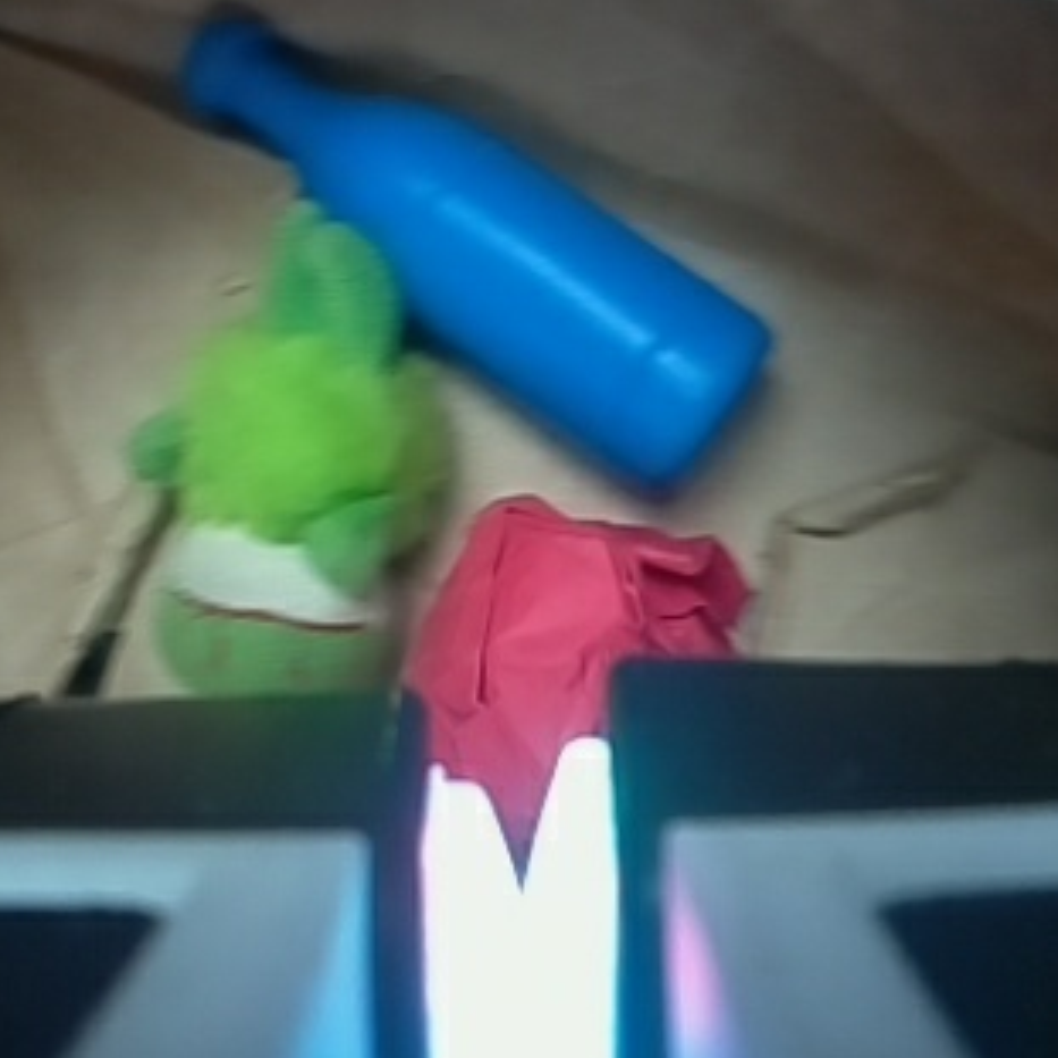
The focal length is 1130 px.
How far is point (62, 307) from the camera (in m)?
0.21
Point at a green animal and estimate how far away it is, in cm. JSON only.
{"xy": [301, 454], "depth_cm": 17.2}
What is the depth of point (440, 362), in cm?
20.1
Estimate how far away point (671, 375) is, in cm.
17.4
